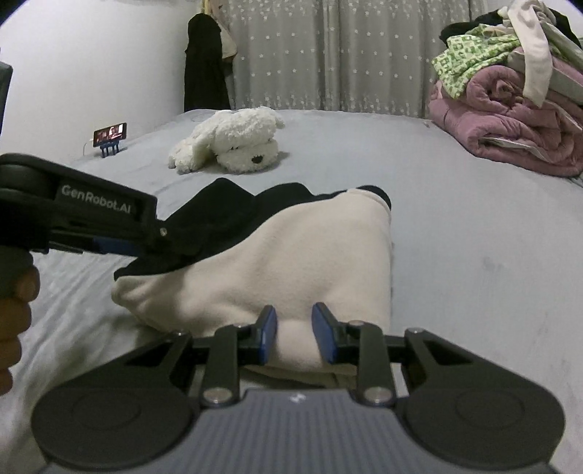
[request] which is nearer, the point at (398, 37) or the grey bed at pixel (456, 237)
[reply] The grey bed at pixel (456, 237), I think.
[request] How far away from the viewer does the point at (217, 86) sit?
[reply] Depth: 2172 mm.
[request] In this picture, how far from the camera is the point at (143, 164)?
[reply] About 609 mm.
